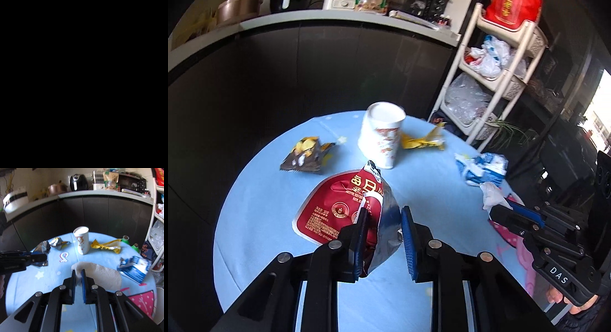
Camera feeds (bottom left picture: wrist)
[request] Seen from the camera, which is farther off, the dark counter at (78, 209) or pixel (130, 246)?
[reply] The dark counter at (78, 209).
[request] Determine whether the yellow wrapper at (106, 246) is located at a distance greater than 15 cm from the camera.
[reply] Yes
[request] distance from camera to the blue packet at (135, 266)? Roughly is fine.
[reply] I'd estimate 18 cm.
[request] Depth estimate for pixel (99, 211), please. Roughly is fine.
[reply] I'd estimate 85 cm.
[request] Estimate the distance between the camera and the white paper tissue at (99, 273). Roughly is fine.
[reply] It's roughly 13 cm from the lens.
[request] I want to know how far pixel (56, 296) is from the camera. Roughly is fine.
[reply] It's 6 cm away.
